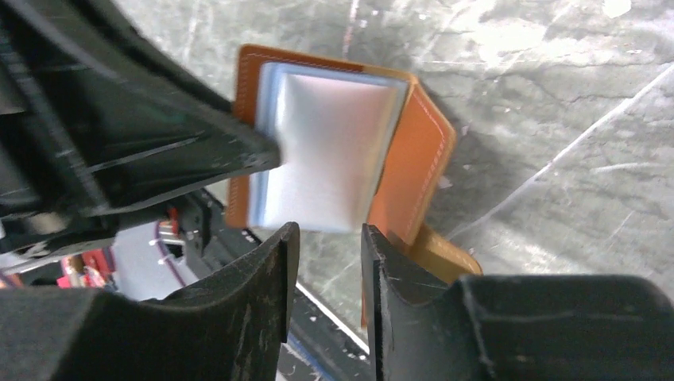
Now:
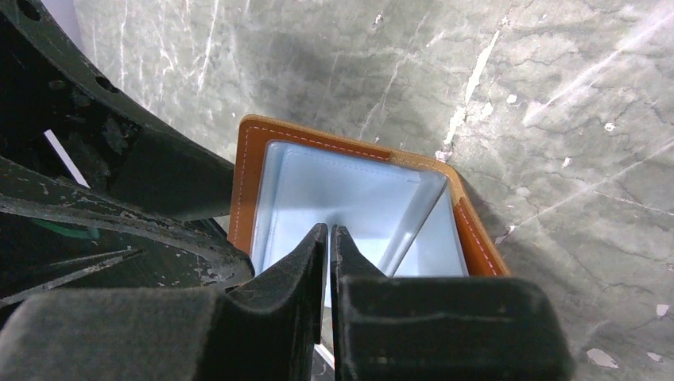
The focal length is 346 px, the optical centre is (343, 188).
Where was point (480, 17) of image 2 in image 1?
out of view
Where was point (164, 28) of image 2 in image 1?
[159, 18]
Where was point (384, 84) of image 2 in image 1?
[306, 22]
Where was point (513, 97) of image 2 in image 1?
[375, 11]
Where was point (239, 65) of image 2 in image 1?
[215, 33]
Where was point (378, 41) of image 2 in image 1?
out of view
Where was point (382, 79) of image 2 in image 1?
[305, 19]
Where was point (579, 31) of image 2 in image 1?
out of view
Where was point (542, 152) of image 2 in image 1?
[394, 42]
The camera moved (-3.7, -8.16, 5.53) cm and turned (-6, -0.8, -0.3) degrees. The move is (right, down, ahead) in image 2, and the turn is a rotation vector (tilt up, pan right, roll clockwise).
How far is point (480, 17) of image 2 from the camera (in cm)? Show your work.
In image 1: out of view, so can't triangulate
Estimated depth ≈ 11.5 cm
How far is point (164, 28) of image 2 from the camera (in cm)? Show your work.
In image 1: (159, 18)
Lens distortion: small
Corrected for the turn = (159, 18) rotated by (6, 0.8, 0.3) degrees = (155, -29)
Shift in y = -29 - 28 = -57 px
Pixels from centre = -29 - 188 = -217 px
Depth = (focal length * move down - pixels from centre * move ahead) / shift = (346 * (-8.16) - (-217) * 5.53) / (-57) = (-2823.36 - (-1200.01)) / (-57) = -1623.35 / (-57) = 28.5 cm
